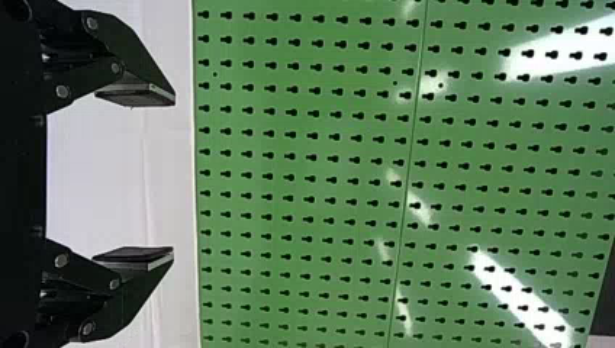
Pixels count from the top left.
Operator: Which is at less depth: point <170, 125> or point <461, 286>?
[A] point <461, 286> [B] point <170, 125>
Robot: [B]
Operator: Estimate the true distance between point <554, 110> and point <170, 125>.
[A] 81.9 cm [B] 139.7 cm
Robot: [A]
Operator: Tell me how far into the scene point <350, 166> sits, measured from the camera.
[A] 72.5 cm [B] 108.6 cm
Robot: [A]
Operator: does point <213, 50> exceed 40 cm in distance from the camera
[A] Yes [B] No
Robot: [A]
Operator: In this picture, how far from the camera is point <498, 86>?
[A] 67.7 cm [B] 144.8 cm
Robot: [A]
